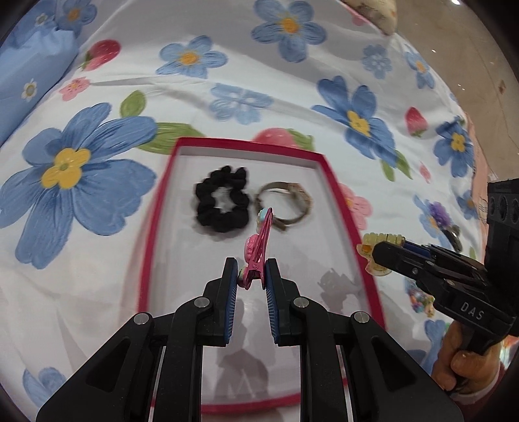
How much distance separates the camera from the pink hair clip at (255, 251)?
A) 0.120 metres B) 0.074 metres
A)
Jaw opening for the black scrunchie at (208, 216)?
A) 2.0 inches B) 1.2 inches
A)
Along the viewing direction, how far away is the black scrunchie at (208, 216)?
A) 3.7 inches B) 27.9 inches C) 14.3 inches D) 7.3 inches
D)
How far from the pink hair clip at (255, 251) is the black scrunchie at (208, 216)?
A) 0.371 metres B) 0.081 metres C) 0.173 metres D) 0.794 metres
B)
